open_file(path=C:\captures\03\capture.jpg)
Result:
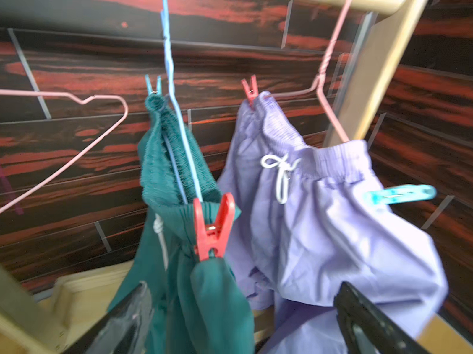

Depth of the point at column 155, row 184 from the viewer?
0.212 m
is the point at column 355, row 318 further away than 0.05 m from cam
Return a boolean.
True
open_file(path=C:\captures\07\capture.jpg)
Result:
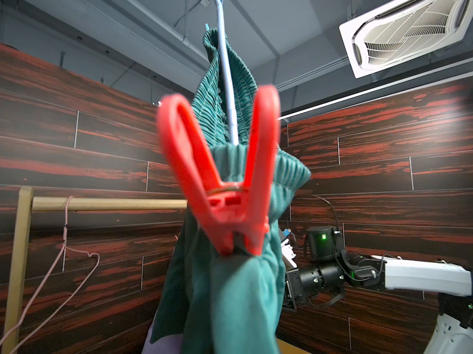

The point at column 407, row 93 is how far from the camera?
0.701 m
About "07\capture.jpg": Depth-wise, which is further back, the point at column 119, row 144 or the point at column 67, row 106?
The point at column 119, row 144
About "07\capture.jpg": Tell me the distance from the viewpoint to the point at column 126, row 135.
0.722 m
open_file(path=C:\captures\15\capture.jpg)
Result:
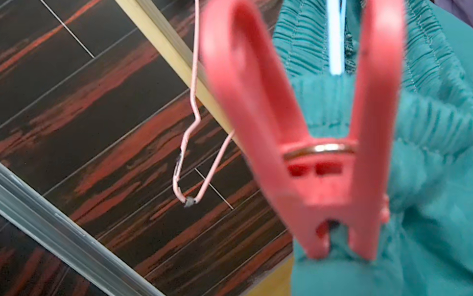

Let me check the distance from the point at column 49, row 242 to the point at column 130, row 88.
0.276 m
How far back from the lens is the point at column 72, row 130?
0.607 m
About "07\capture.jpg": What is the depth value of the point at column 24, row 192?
0.389 m
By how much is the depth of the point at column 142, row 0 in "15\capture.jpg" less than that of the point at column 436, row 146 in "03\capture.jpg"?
0.082 m
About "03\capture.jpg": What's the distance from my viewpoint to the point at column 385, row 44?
0.243 m
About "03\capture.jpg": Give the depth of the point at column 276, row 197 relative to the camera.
0.281 m
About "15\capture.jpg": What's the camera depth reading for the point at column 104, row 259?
0.684 m
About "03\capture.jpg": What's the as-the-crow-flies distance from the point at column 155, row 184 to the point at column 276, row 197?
0.161 m
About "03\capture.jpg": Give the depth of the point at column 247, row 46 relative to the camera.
0.407 m
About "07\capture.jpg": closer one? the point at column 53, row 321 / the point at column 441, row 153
The point at column 53, row 321
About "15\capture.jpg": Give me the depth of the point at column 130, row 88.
0.587 m
